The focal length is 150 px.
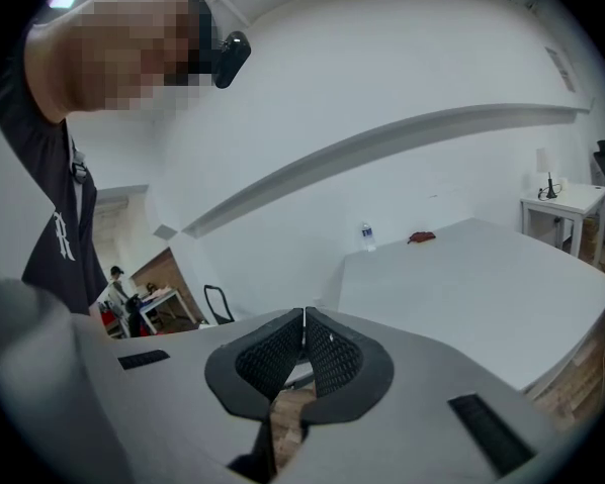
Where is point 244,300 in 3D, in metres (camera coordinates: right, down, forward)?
(-0.610, 0.625, 1.506)

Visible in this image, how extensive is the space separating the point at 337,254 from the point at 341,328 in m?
1.020

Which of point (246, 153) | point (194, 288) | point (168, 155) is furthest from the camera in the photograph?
point (194, 288)

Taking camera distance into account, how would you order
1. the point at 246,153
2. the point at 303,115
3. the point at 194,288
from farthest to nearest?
the point at 194,288
the point at 246,153
the point at 303,115

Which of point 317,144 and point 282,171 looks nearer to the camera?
point 317,144

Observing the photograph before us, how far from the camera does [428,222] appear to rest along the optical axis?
82.8 cm

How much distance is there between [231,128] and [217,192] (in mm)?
476

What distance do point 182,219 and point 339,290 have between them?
1561 millimetres

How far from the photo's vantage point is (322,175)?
931mm

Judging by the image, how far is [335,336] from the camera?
0.241 ft

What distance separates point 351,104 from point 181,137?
1.410m

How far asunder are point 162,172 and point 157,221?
542mm

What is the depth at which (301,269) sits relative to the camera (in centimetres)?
119.0

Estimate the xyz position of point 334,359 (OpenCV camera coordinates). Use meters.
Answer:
(0.018, 0.064, 0.072)

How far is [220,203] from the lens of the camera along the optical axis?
41.57 inches

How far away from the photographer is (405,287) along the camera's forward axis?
0.531 metres

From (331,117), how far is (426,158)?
62.7cm

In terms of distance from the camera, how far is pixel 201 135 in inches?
36.05

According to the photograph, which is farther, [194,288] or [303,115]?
[194,288]

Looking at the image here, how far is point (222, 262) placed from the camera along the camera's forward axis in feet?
4.657

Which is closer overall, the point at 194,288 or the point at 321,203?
the point at 321,203

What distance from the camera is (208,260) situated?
1472mm

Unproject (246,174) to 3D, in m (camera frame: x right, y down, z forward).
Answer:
(-0.372, -0.448, 0.920)
